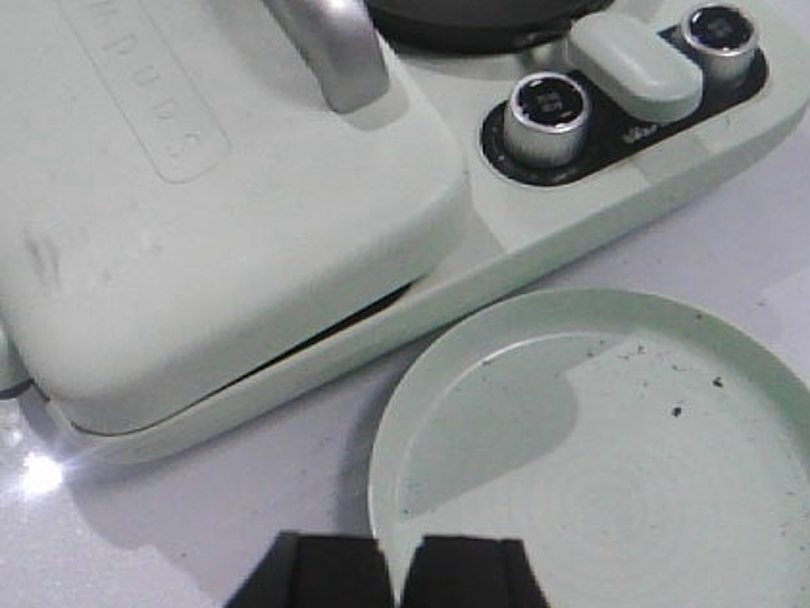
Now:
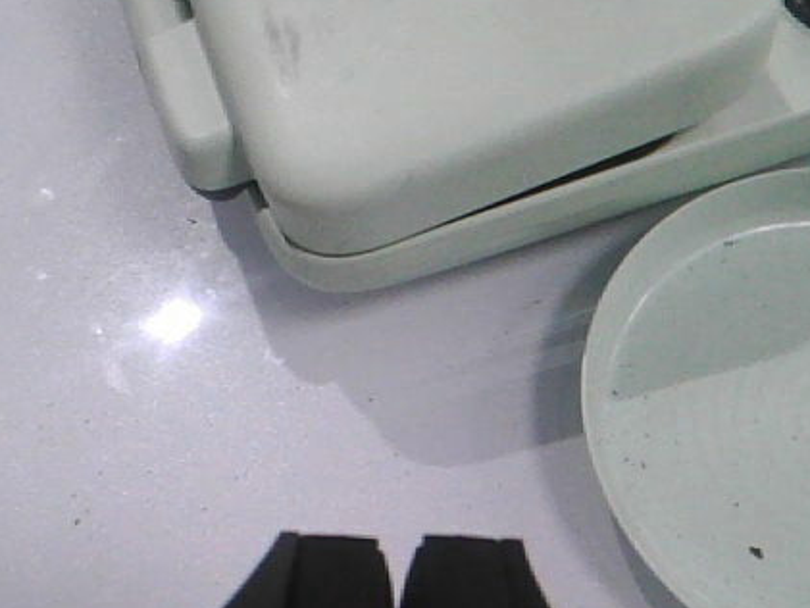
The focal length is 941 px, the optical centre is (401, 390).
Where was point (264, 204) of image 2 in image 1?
[48, 399]
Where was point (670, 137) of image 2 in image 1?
[408, 286]
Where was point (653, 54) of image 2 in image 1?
[368, 229]
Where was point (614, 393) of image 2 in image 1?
[406, 512]
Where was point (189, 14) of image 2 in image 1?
out of view
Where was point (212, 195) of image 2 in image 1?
[0, 395]
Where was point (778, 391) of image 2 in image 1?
[545, 487]
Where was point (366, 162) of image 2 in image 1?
[131, 353]
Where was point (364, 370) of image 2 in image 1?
[176, 528]
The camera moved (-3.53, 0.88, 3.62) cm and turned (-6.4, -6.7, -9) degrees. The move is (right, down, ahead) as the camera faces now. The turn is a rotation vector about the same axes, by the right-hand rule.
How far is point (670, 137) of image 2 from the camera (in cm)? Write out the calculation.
In image 1: (408, 286)
Lens distortion: small
With the camera's turn undone = (408, 286) rotated by (6.4, 6.7, 9) degrees = (545, 188)
Disparity in x = 545 - 670 = -125 px
Pixels from centre = 545 - 401 = 144 px
Depth = (focal length * move right - pixels from centre * move ahead) / disparity = (941 * (-3.53) - 144 * 3.62) / (-125) = (-3321.73 - 521.28) / (-125) = -3843.01 / (-125) = 30.7 cm
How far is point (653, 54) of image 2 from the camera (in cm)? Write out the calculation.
In image 1: (368, 229)
Lens distortion: small
With the camera's turn undone = (368, 229) rotated by (6.4, 6.7, 9) degrees = (513, 123)
Disparity in x = 513 - 653 = -140 px
Pixels from centre = 513 - 401 = 112 px
Depth = (focal length * move right - pixels from centre * move ahead) / disparity = (941 * (-3.53) - 112 * 3.62) / (-140) = (-3321.73 - 405.44) / (-140) = -3727.17 / (-140) = 26.6 cm
